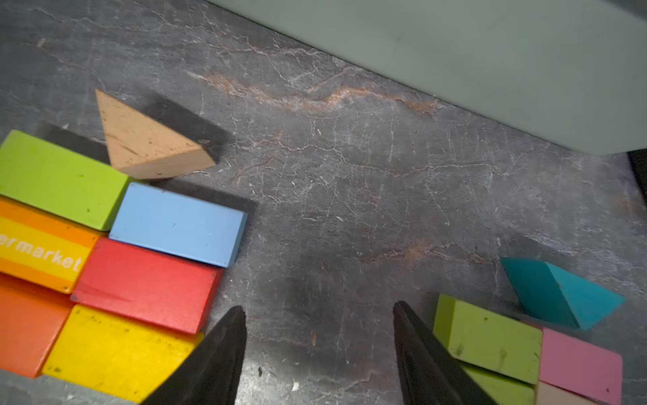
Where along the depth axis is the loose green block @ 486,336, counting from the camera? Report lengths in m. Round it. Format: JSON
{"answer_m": 0.13}

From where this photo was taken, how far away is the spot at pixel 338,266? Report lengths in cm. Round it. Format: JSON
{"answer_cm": 14}

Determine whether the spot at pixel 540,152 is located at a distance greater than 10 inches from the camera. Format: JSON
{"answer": false}

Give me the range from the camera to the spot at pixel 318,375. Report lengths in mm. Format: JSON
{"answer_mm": 129}

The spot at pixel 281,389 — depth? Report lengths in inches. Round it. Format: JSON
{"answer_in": 5}

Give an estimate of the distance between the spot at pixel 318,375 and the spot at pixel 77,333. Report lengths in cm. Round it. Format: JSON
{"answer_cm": 12}

